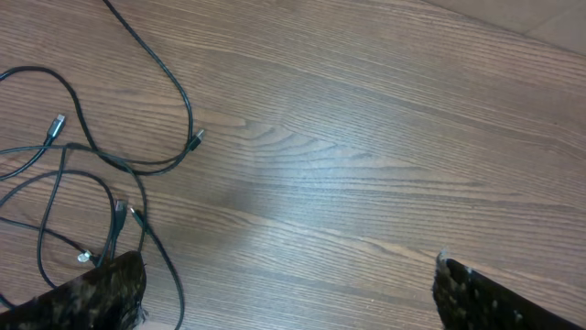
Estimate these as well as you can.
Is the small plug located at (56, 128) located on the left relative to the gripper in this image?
Yep
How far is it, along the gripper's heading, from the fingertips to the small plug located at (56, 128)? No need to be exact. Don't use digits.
Eleven inches
